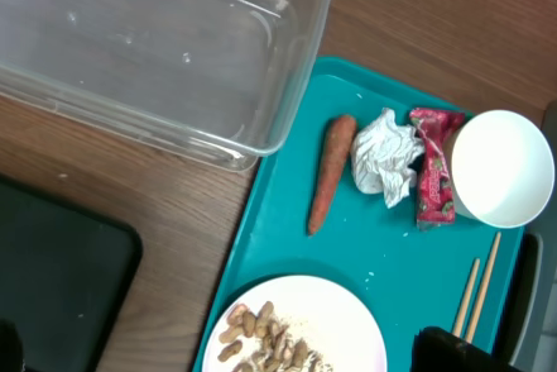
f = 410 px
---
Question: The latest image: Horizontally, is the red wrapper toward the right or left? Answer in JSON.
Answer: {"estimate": "right"}

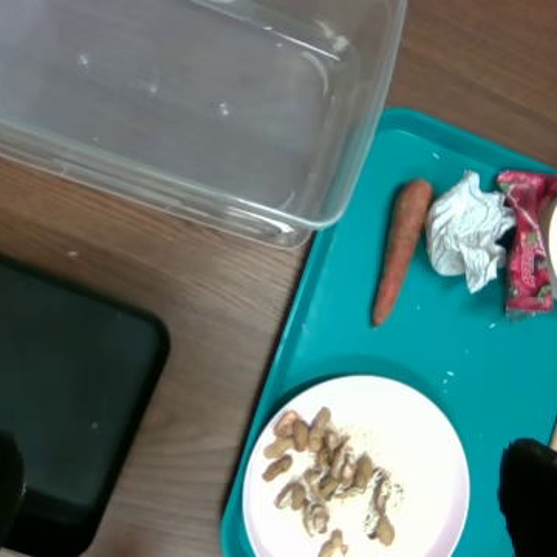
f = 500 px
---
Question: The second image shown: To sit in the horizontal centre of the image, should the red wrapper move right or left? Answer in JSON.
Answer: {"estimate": "left"}

